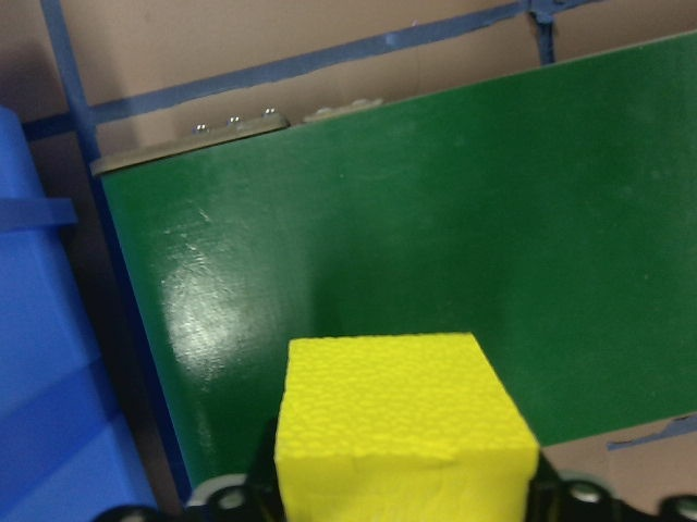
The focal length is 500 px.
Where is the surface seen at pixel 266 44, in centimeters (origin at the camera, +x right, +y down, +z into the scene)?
(-4.4, -11.1, 25.8)

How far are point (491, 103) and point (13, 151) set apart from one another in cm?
22.1

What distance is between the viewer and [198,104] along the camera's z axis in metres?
0.263

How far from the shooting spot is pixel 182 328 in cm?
20.3

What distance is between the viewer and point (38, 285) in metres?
0.236

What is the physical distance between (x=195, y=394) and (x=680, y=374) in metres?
0.197

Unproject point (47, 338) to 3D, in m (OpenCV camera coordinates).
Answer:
(-0.141, 0.036, 0.233)

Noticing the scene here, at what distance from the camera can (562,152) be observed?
0.194m

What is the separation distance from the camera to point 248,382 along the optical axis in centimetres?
20.6

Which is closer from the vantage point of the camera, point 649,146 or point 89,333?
point 649,146

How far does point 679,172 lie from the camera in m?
0.194

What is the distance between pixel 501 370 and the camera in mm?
205

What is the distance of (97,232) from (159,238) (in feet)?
0.322

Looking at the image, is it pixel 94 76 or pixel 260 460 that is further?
pixel 94 76

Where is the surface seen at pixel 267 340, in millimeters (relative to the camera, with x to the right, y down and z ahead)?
(-35, 32, 204)

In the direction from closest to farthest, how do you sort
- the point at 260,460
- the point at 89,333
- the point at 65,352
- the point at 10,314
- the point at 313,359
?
1. the point at 260,460
2. the point at 313,359
3. the point at 10,314
4. the point at 65,352
5. the point at 89,333

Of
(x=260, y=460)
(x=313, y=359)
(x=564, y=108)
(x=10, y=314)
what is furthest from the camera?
(x=10, y=314)

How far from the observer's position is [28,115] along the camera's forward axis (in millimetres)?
265

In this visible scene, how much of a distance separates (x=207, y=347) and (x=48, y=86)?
17.2 cm

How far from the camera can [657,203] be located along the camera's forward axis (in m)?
0.196

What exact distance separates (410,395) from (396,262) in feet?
0.224

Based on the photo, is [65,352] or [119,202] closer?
[119,202]
